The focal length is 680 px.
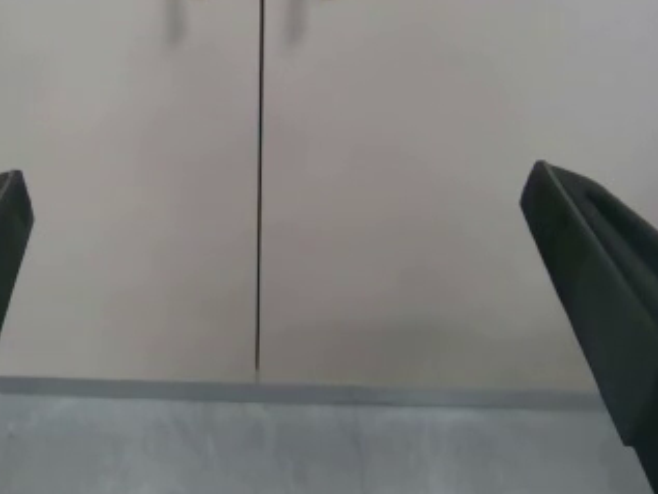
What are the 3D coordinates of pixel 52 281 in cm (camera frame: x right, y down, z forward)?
(-26.4, 3.3, 61.8)

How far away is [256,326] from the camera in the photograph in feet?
2.252

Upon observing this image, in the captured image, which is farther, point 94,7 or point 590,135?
point 590,135

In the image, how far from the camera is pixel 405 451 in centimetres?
82.3

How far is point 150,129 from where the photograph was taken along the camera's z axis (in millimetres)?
510

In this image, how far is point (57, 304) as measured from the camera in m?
0.639

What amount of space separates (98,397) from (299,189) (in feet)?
1.432

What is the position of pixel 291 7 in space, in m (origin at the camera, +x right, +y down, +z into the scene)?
(-0.026, -0.163, 0.454)

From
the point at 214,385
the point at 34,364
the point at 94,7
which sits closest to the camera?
the point at 94,7

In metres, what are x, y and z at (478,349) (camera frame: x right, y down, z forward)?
(0.151, 0.106, 0.731)

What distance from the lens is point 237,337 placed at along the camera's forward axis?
69.5 centimetres

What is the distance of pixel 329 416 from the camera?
2.763 feet

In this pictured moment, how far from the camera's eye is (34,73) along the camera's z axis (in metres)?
0.468

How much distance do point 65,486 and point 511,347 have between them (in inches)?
20.21

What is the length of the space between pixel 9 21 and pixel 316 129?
0.781 feet

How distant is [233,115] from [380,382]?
0.379 m

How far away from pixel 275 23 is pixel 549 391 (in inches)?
20.84

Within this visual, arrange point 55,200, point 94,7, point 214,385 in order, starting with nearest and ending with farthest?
point 94,7
point 55,200
point 214,385

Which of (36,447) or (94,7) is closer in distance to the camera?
(94,7)

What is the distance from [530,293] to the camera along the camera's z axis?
0.675 meters

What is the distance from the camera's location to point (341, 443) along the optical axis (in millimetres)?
818

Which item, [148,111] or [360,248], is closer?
[148,111]

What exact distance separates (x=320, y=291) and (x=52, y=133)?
0.287 metres
